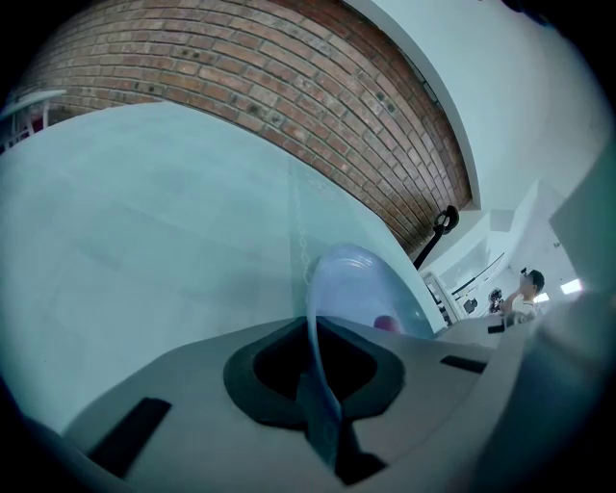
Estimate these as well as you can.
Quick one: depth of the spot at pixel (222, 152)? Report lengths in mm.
It's about 235 millimeters away.
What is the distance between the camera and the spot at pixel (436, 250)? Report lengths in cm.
Looks like 93.9 centimeters.
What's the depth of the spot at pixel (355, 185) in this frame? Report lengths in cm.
It's roughly 68.8 centimeters from the lens.
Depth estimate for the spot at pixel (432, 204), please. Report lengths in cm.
81.3 centimeters from the camera.
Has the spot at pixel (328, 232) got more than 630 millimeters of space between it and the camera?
No
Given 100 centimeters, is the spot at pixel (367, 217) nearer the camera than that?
Yes
